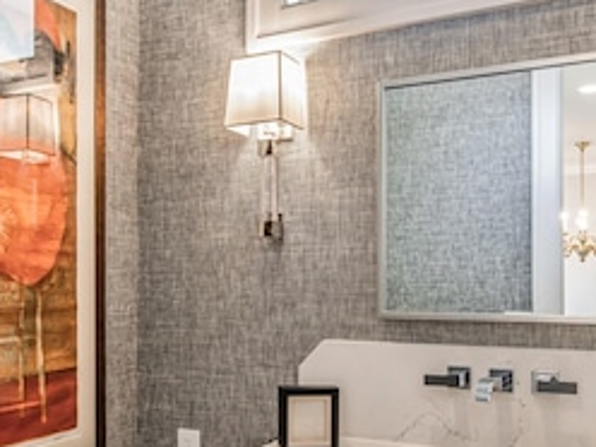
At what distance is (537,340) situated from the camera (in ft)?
5.89

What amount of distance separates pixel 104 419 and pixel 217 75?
1.06 meters

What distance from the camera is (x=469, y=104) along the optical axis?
1.93 m

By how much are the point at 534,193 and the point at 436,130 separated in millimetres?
295

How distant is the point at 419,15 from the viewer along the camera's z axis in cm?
199

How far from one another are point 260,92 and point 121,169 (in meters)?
0.54

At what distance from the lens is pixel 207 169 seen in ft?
7.36

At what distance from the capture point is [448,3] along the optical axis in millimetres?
1962

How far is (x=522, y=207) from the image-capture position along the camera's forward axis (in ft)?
6.07

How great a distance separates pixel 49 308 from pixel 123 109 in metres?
0.69

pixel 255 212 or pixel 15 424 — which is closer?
pixel 15 424

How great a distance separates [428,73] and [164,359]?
1118 millimetres

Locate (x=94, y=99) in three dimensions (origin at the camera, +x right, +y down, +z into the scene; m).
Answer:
(-0.57, -0.34, 2.13)

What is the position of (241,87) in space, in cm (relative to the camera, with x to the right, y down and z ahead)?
(-15, -35, 203)

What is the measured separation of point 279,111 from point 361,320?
0.59 metres

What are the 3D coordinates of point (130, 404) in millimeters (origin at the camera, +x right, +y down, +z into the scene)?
(-519, 564, 2233)

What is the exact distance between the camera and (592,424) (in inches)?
67.2

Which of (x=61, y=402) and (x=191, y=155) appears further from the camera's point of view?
(x=191, y=155)

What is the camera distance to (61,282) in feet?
6.43

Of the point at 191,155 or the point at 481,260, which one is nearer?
the point at 481,260

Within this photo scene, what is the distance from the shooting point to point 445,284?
1.90 m
